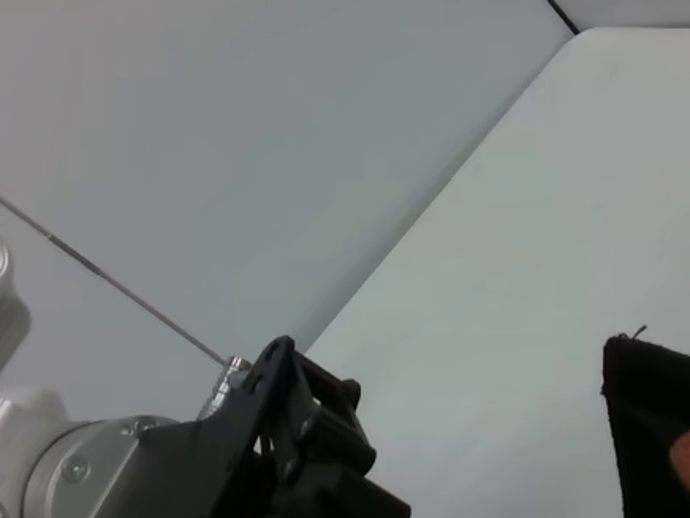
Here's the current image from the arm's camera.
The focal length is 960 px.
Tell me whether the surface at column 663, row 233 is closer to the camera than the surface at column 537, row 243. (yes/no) Yes.
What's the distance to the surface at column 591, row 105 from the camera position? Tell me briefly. 70.4 cm from the camera.
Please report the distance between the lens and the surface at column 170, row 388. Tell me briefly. Roughly 77.4 cm.
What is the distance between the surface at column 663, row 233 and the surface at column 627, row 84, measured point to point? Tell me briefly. About 18.1 cm.
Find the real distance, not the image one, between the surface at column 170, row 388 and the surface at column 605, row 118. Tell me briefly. Around 39.6 cm.
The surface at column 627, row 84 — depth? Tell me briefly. Maybe 68.8 cm.
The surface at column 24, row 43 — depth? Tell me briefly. About 68.0 cm.
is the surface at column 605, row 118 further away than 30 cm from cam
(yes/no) Yes.
